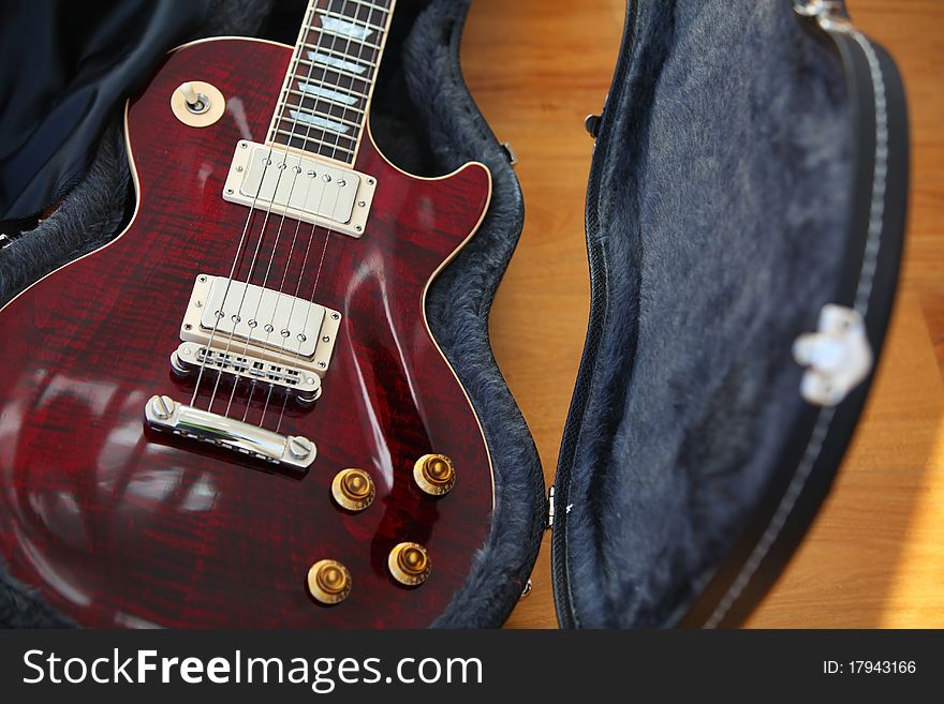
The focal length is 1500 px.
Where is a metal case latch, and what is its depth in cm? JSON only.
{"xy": [834, 356], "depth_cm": 71.9}
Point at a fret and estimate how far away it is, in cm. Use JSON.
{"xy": [315, 141], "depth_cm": 97.1}
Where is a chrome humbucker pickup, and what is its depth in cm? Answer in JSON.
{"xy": [260, 324], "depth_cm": 89.1}
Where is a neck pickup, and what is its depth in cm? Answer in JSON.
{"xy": [299, 188], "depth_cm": 94.4}
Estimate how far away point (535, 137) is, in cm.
121.6
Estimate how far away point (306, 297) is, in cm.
91.8
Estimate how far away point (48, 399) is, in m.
0.852
